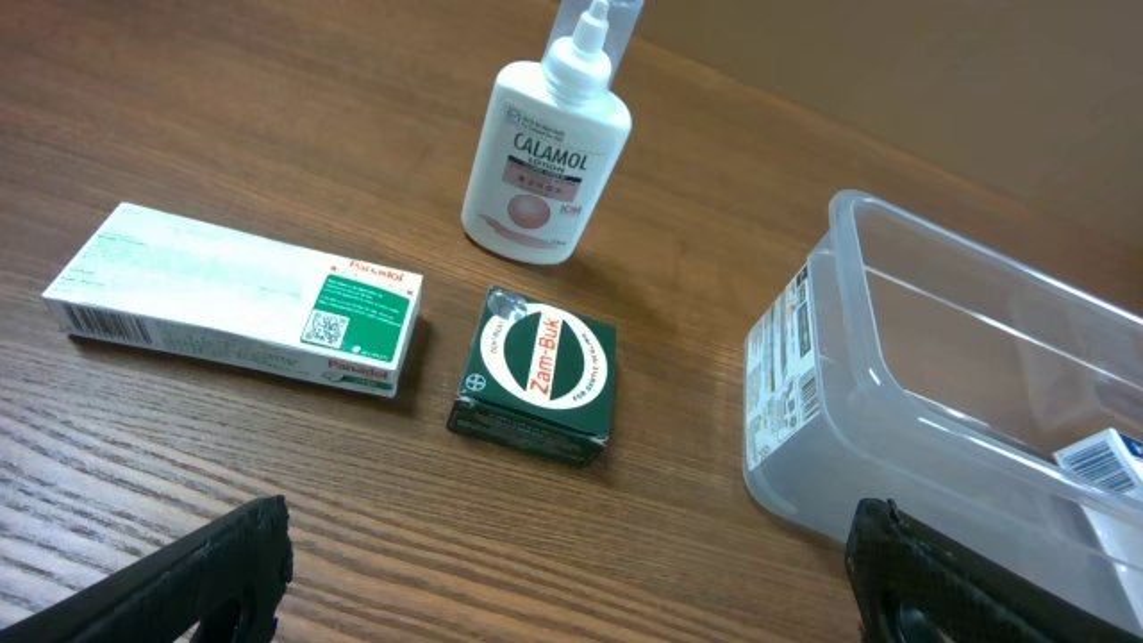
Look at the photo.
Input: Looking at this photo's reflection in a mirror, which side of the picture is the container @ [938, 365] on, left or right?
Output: Left
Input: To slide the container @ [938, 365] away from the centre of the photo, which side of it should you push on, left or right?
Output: Left
